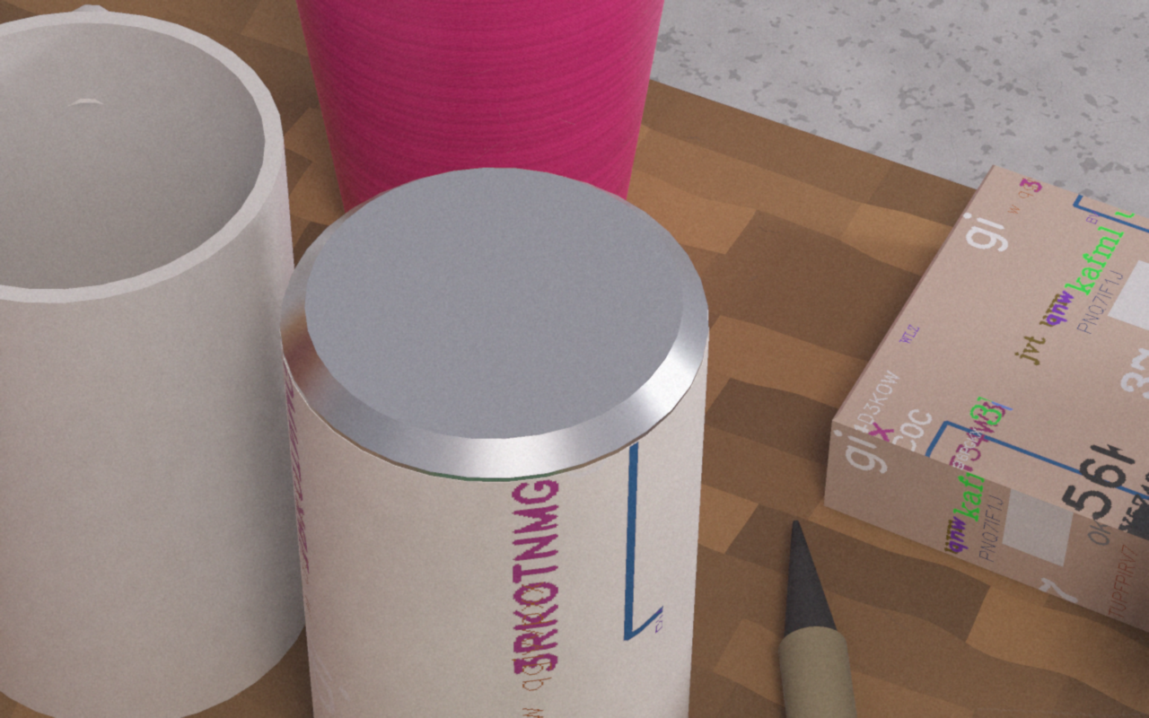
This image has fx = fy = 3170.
Q: Judging by depth only, is the point at (732, 368) nearer to the viewer than the can at (496, 451)? True or false?
A: false
Q: What's the z-distance of the point at (214, 503) from the camera?
A: 0.545 m
Q: I want to know how far the mug at (141, 371) is from the camera.
A: 0.514 m
Q: Does the point at (787, 705) appear closer to the camera than the point at (362, 449) in this picture? True or false?
A: false
Q: Could you work out the distance between the can at (496, 451) and the mug at (141, 371)?
A: 0.077 m
